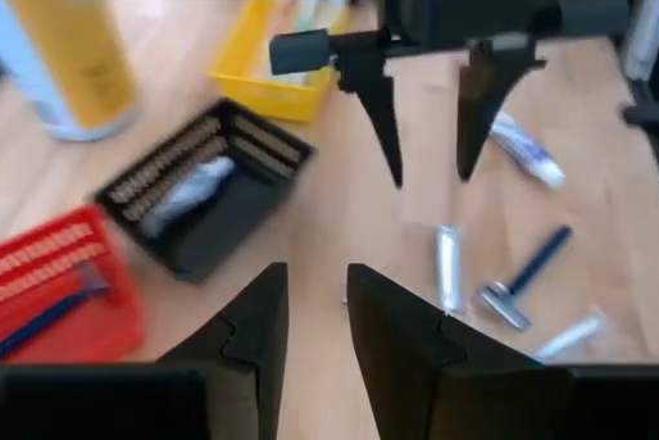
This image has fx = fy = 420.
Suppose a fan blew on the pale tube from the side that faces away from the centre of the picture. Which way would it get pushed, right or left?
A: left
B: right
Answer:
B
Would a gripper entering from the left border of the photo reach the pale tube sooner than one entering from the right border?
A: yes
B: no
Answer:
A
